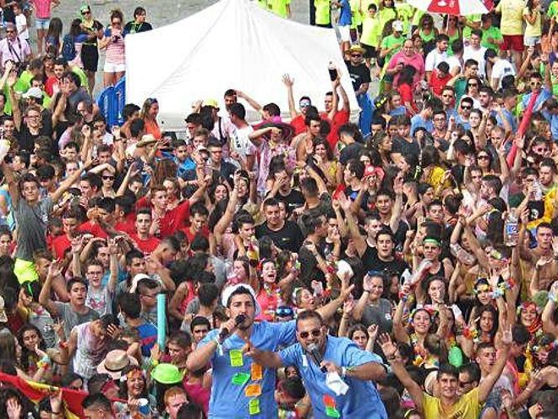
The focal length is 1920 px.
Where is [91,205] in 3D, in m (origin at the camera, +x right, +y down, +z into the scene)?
(-1.43, -0.03, 14.67)

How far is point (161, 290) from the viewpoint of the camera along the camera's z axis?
13169 mm

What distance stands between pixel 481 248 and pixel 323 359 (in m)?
4.16

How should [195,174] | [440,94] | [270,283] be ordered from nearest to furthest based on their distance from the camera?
[270,283] < [195,174] < [440,94]

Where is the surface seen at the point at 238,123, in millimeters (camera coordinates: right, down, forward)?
(-365, -785, 17481)

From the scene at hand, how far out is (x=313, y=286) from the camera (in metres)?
13.5

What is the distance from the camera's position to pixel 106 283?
529 inches

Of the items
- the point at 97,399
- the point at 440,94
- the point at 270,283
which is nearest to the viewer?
the point at 97,399

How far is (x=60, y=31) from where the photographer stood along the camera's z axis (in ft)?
74.7

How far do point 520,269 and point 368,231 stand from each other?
3.93 feet

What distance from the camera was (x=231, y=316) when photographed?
10755 mm

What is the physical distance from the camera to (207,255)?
14.0 metres

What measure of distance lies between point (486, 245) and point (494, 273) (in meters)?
0.74

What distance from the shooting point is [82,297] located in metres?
12.9

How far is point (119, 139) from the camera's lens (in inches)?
677

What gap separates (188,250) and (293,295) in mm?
1485

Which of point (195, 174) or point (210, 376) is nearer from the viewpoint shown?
point (210, 376)

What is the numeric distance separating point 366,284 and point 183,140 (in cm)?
440

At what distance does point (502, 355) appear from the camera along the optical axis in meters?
11.7

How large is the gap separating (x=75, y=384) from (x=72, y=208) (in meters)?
3.08

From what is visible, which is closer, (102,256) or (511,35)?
(102,256)

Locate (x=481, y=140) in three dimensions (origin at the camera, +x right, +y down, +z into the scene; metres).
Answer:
(1.82, -0.62, 17.27)

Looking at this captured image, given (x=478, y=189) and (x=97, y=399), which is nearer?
(x=97, y=399)
